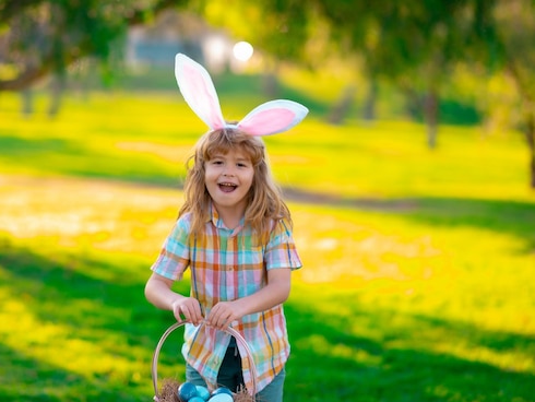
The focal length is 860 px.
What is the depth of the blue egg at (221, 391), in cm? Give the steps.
Endpoints: (210, 393), (232, 393)
Actual size ≈ 7.3 cm
Size in pixels = 232 − 210 = 22 px
Depth = focal length × actual size / size in pixels = 860 × 7.3 / 22 = 285.4 cm
